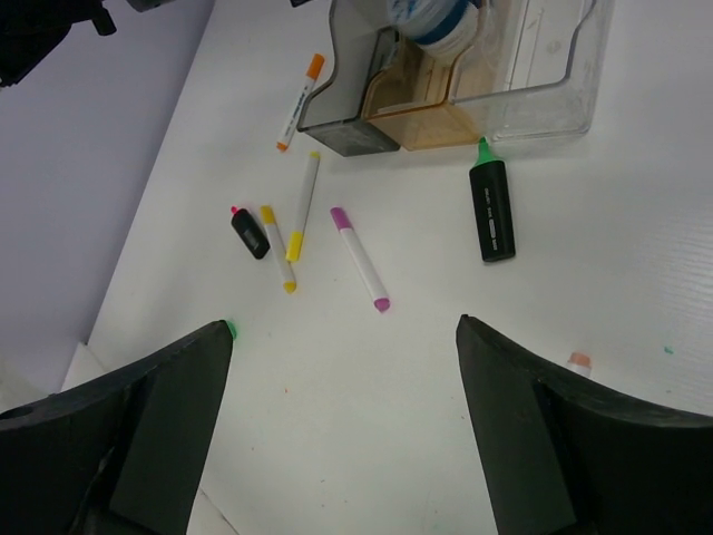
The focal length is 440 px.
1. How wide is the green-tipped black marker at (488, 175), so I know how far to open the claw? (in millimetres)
25
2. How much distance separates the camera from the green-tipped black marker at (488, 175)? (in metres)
0.322
